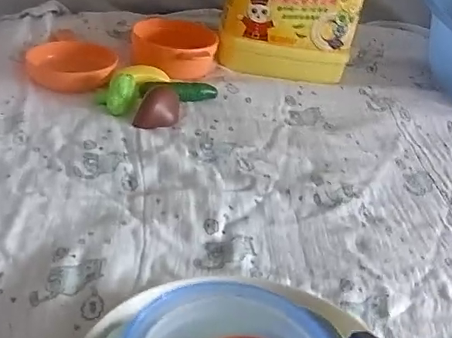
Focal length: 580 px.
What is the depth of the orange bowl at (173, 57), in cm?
58.7
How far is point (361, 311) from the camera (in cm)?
35.5
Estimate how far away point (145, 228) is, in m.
0.40
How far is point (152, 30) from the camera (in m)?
0.62
